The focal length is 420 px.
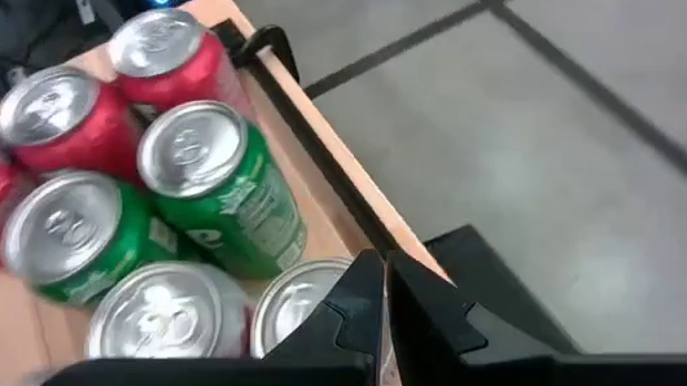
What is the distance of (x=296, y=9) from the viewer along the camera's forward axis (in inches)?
78.26

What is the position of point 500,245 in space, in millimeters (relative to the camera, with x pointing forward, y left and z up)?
(1314, -499, -165)

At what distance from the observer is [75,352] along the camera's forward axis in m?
0.440

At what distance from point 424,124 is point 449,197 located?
315mm

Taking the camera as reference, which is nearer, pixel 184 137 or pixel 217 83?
pixel 184 137

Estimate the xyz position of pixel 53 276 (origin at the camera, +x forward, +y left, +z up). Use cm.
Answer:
(18.2, 12.6, -3.6)

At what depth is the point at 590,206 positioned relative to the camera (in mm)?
1332

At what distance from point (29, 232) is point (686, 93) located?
1.926 meters

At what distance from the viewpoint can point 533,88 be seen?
1588 mm

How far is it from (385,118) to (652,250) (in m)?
0.973

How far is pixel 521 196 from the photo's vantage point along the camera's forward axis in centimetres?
138.4

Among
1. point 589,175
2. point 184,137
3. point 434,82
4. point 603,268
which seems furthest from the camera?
point 434,82

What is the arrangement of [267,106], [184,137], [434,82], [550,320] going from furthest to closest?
[434,82] → [550,320] → [267,106] → [184,137]

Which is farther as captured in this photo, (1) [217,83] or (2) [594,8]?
(2) [594,8]

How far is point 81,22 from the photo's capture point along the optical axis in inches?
68.13

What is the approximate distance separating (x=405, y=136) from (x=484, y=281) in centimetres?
87.7

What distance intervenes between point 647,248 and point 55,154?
4.896 ft

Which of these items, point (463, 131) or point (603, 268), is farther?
point (463, 131)

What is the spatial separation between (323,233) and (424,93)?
1.298 m

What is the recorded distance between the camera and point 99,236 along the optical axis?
189 millimetres

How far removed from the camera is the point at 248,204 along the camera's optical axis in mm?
208

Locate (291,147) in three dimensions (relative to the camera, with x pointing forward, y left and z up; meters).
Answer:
(0.530, 0.065, 0.058)

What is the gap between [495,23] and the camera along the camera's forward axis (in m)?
1.778
